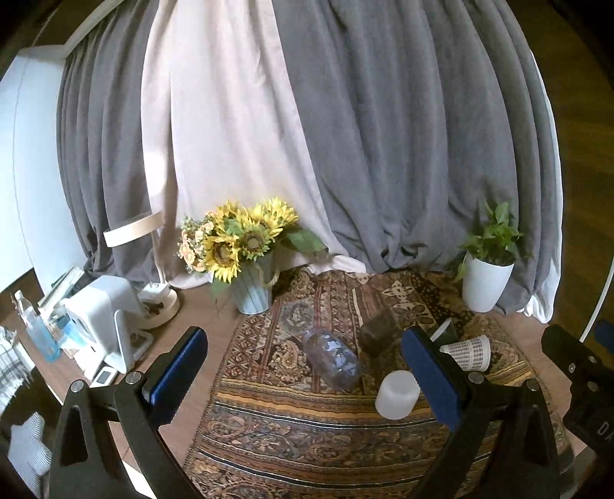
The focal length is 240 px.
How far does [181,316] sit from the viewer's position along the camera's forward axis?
0.58 meters

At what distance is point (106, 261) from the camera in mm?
779

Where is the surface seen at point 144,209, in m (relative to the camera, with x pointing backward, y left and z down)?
(-0.673, 0.556, -0.175)

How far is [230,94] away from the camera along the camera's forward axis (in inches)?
18.44

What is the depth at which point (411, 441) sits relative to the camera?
248 millimetres

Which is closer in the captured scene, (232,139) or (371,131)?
(371,131)

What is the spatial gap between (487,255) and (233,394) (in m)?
0.62

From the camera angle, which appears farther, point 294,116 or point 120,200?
point 120,200

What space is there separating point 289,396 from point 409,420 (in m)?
0.21

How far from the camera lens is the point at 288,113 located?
1.725 feet

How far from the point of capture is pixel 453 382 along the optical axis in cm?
6.3

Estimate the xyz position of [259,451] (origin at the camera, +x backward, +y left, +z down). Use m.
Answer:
(-0.261, 0.067, 0.286)

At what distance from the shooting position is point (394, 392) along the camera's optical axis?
11.20 inches

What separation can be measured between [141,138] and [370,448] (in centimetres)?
96.1

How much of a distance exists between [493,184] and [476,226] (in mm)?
149

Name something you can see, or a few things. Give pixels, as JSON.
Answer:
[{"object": "clear blue cup", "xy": [331, 359]}]

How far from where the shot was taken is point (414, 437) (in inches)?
10.03

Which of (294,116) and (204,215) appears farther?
(204,215)
